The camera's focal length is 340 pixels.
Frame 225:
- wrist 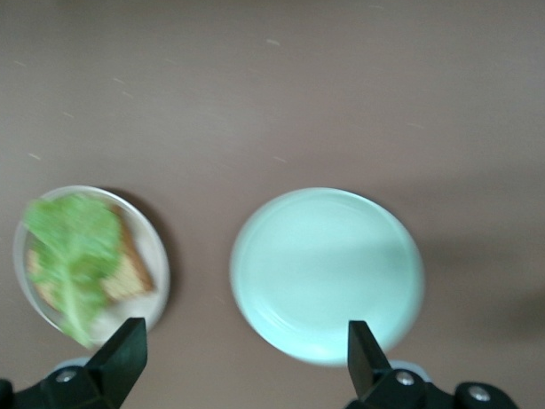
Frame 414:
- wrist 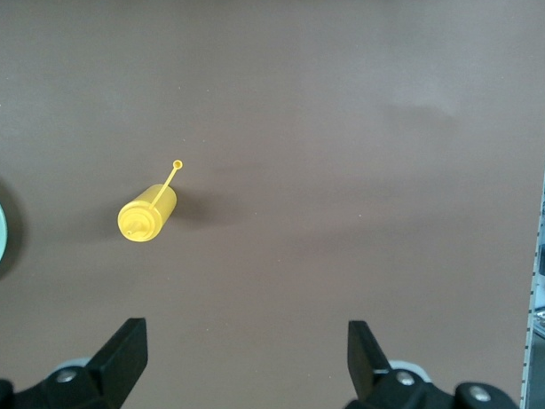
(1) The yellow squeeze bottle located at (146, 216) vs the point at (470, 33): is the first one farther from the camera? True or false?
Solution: false
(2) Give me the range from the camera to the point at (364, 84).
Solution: 0.528 m
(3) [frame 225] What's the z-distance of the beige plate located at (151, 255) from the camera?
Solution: 0.416 m
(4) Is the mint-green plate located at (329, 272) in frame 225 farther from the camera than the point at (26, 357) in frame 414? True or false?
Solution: false
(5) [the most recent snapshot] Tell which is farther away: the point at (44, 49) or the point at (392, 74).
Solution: the point at (392, 74)
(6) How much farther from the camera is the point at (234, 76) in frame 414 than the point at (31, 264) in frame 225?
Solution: 0.085 m
